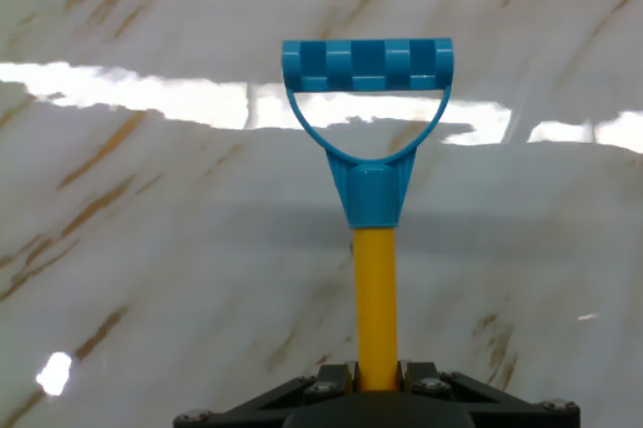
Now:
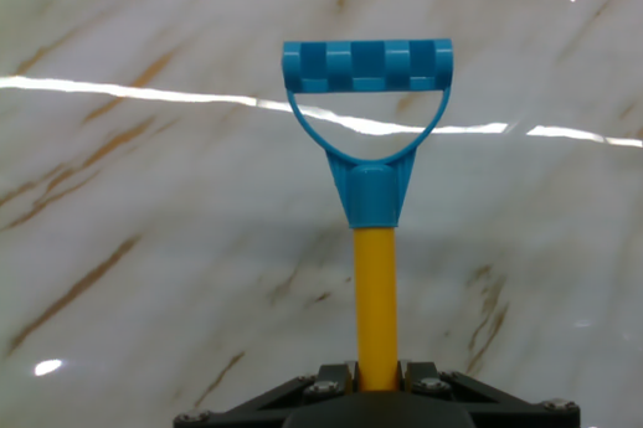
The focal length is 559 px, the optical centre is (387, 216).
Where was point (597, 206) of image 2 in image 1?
[605, 241]
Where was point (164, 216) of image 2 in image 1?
[151, 283]
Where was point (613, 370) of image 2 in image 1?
[631, 416]
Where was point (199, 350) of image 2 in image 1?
hidden
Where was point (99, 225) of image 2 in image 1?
[84, 297]
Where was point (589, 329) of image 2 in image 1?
[603, 374]
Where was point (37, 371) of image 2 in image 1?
out of view
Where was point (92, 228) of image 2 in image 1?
[76, 302]
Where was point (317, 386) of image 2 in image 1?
on the gripper
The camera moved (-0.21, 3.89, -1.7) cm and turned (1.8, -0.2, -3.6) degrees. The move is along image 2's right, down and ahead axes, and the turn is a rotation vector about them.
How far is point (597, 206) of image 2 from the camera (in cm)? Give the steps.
Match in image 1: (605, 241)
Lens distortion: small
Corrected for the turn = (605, 241) rotated by (-1.8, 0.2, 3.6) degrees = (605, 272)
Parallax in y = 272 - 206 = 66 px
Pixels from centre = 272 - 216 = 56 px
Depth = (focal length × move down - pixels from centre × move ahead) / parallax = (559 × 3.89 - 56 × (-1.7)) / 66 = (2174.51 - (-95.2)) / 66 = 2269.71 / 66 = 34.4 cm
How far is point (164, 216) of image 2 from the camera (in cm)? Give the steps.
Match in image 1: (151, 283)
Lens distortion: small
Corrected for the turn = (151, 283) rotated by (-1.8, 0.2, 3.6) degrees = (148, 286)
Parallax in y = 286 - 216 = 70 px
Pixels from centre = 286 - 216 = 70 px
Depth = (focal length × move down - pixels from centre × move ahead) / parallax = (559 × 3.89 - 70 × (-1.7)) / 70 = (2174.51 - (-119)) / 70 = 2293.51 / 70 = 32.8 cm
